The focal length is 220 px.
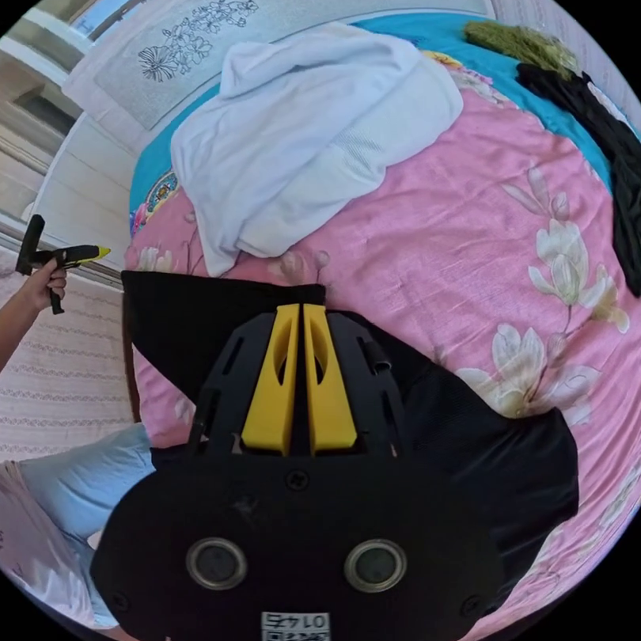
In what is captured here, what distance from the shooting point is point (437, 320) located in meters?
0.167

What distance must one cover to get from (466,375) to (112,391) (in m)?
1.535

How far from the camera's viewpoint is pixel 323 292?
0.191 meters

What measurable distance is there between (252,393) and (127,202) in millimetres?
1257

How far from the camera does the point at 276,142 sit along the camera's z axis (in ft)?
0.430

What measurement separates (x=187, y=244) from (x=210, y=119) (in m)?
0.171

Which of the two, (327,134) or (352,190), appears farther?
(352,190)

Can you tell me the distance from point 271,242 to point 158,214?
317 millimetres

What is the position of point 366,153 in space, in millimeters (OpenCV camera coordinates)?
(43, -141, 155)

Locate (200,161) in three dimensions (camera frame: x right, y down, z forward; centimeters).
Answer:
(-13.5, -18.1, 18.9)

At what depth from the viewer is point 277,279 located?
214mm

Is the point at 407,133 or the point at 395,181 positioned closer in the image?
the point at 407,133

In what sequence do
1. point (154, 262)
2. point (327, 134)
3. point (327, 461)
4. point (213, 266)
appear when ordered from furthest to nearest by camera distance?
point (154, 262)
point (213, 266)
point (327, 134)
point (327, 461)

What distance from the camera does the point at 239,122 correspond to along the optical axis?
0.162 meters

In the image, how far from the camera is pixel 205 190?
17.8 centimetres

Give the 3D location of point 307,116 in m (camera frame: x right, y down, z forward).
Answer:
(-0.006, -0.149, 0.120)

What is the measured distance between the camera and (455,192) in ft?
0.555

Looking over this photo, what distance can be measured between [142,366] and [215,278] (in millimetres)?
205

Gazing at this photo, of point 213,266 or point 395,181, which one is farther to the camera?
point 213,266

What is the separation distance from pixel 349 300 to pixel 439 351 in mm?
87

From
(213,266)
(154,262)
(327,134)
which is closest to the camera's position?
(327,134)

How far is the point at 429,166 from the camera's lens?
0.180m

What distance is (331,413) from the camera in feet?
0.224
